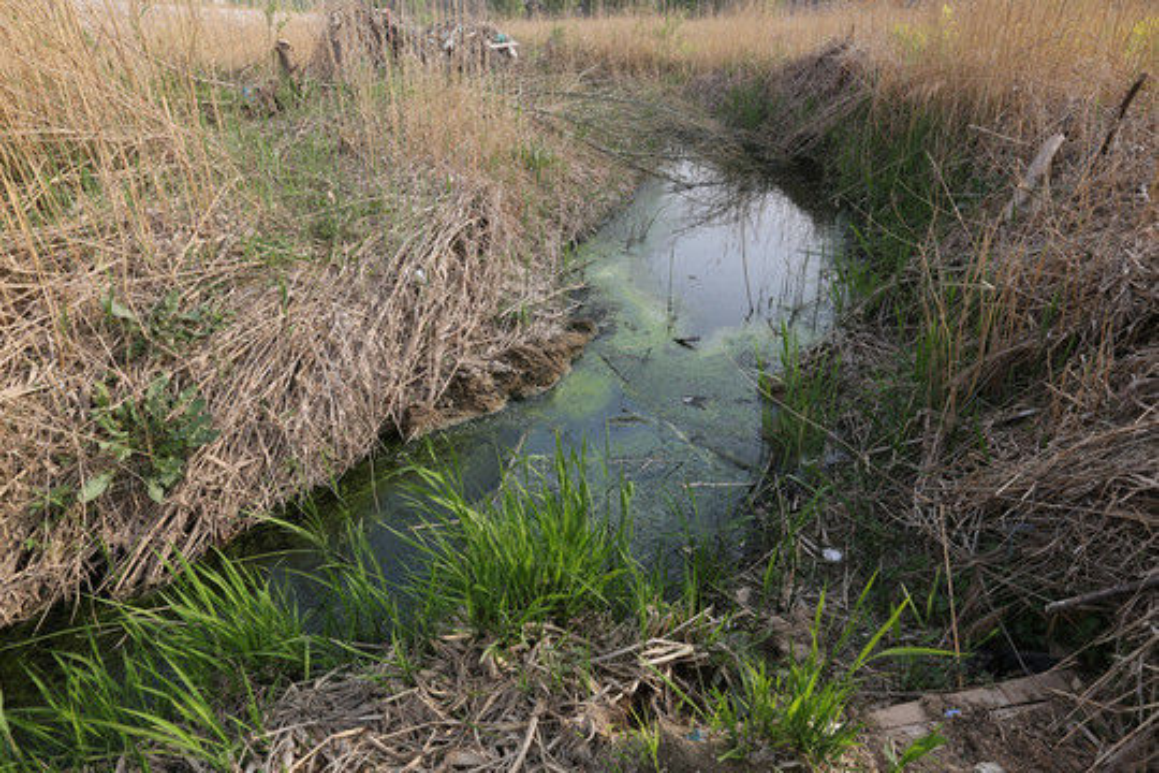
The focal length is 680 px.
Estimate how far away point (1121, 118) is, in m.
2.450
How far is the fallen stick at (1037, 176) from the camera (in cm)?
301.6
